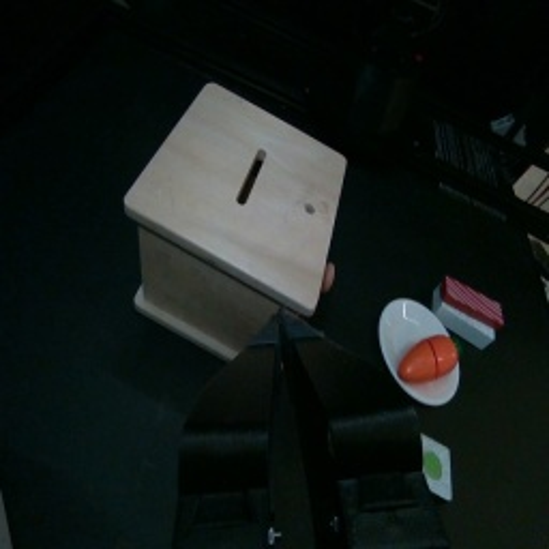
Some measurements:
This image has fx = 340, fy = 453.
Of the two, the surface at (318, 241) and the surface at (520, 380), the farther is the surface at (520, 380).
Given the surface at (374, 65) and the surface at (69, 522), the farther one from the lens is the surface at (374, 65).
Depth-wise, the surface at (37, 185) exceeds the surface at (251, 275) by 4 inches.
